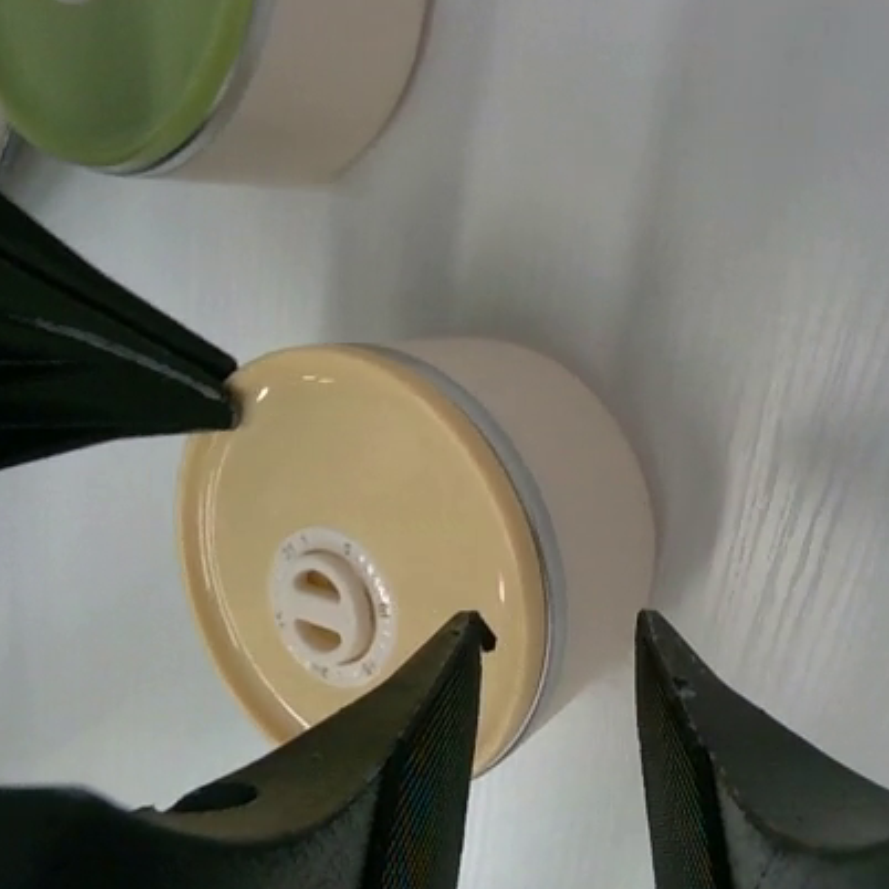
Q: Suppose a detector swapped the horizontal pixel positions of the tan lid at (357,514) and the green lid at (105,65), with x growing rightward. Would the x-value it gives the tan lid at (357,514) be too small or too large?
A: too small
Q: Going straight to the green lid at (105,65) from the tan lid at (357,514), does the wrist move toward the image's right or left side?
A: left
